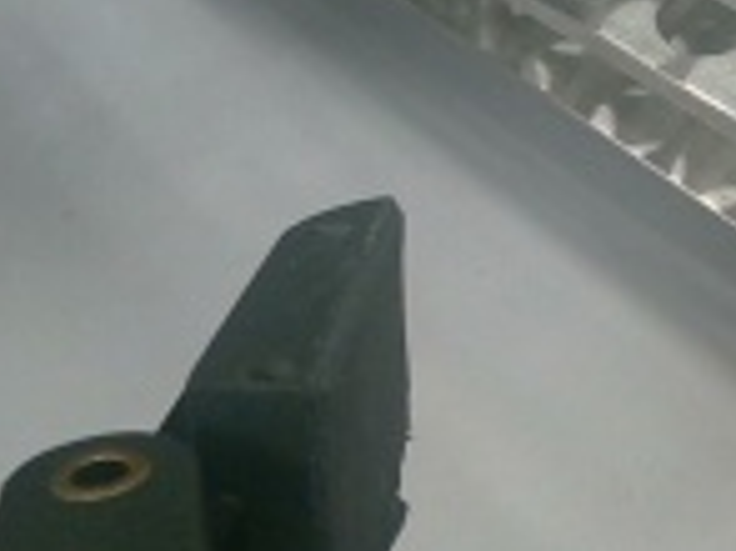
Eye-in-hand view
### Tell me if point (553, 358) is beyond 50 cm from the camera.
no

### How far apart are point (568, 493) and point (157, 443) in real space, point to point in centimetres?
12.9 cm

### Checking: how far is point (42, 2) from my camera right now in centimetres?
30.0 cm

